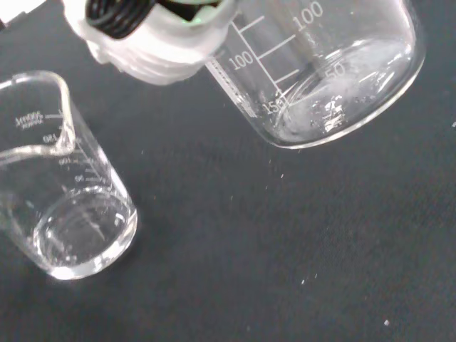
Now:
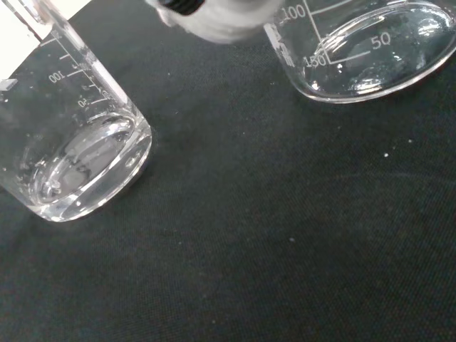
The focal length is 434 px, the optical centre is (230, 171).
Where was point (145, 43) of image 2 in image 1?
[115, 101]
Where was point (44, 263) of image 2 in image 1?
[55, 315]
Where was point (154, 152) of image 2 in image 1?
[138, 234]
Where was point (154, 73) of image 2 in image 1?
[129, 144]
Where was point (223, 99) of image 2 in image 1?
[192, 198]
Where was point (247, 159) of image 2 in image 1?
[213, 262]
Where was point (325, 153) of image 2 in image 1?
[265, 273]
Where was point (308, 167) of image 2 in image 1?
[254, 281]
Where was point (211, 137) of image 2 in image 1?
[185, 233]
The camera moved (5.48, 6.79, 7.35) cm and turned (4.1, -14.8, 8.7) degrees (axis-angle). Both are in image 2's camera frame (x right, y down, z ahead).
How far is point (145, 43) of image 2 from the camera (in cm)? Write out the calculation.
In image 1: (115, 101)
Lens distortion: small
With the camera's turn undone = (115, 101) rotated by (-4.1, 14.8, -8.7) degrees = (223, 144)
Shift in y = 144 - 43 = 101 px
Pixels from centre = 144 - 171 = -27 px
Depth = (focal length · move down - pixels from centre · move ahead) / shift = (434 · 6.79 - (-27) · 7.35) / 101 = (2946.86 - (-198.45)) / 101 = 3145.31 / 101 = 31.1 cm
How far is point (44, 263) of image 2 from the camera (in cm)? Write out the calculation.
In image 1: (55, 315)
Lens distortion: small
With the camera's turn undone = (55, 315) rotated by (-4.1, 14.8, -8.7) degrees = (197, 356)
Shift in x = 197 - 44 = 153 px
Pixels from centre = 197 - 230 = -33 px
Depth = (focal length · move right - pixels from centre · move ahead) / shift = (434 · 5.48 - (-33) · 7.35) / 153 = (2378.32 - (-242.55)) / 153 = 2620.87 / 153 = 17.1 cm
